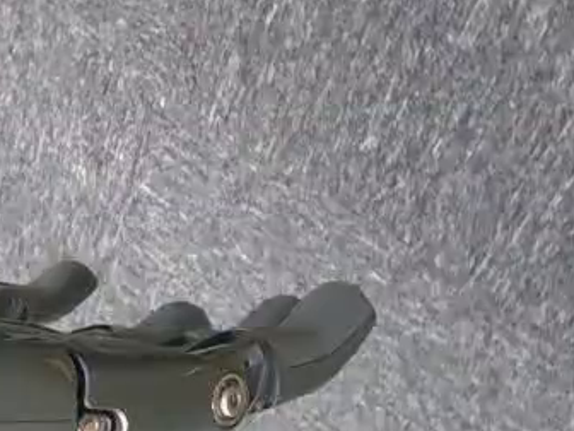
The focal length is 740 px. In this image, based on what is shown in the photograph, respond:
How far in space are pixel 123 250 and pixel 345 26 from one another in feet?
1.38

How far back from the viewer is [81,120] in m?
0.86

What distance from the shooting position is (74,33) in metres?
0.81

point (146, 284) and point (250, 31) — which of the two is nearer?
point (250, 31)

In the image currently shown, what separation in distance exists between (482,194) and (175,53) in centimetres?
33.0

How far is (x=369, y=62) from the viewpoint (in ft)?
2.18

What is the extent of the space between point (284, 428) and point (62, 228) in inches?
14.91

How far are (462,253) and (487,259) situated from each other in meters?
0.02

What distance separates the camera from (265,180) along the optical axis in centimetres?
76.9

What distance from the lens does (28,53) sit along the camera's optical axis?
33.65 inches

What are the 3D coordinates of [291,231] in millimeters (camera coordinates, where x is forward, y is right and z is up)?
(783, 1, -16)

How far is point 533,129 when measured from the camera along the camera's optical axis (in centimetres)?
62.6

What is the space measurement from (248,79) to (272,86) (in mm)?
27

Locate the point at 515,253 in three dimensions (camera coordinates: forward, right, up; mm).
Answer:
(679, 192, -32)

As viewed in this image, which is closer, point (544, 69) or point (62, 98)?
point (544, 69)

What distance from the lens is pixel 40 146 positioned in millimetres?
913

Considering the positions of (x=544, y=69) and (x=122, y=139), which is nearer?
(x=544, y=69)

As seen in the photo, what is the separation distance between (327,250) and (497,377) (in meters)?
0.20

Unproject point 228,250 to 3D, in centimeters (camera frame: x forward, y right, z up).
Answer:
(83.5, -6.9, -3.9)

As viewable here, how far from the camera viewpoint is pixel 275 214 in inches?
30.81

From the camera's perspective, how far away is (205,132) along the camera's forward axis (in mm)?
779
